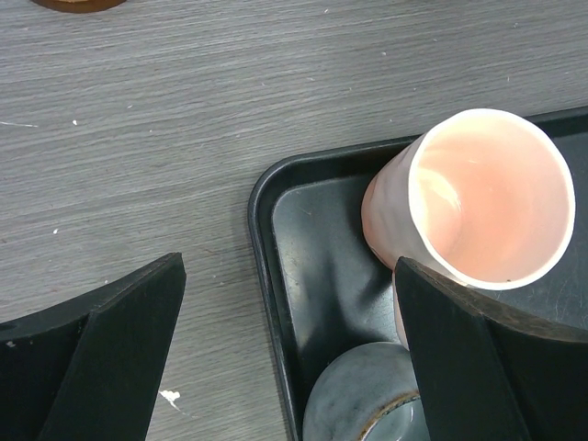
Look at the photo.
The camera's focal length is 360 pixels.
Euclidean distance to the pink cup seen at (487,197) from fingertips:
0.147m
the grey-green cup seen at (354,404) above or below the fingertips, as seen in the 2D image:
below
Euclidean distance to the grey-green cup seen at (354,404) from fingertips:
0.073m
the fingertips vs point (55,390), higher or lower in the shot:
higher
